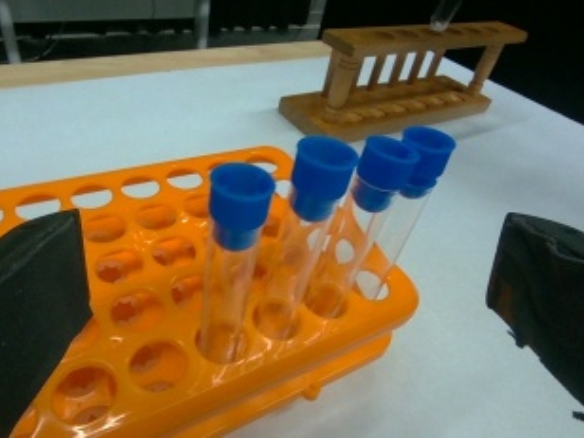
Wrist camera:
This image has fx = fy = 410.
Between the blue-capped test tube at pixel x=325, y=164 and the orange rack, the nearer to the camera turns out to be the blue-capped test tube.
The Euclidean distance from the blue cap at pixel x=243, y=186 to the orange rack at pixel x=131, y=385 measures 7.1 cm.
The actual length of the blue cap at pixel x=243, y=186 is close to 2.2 cm.
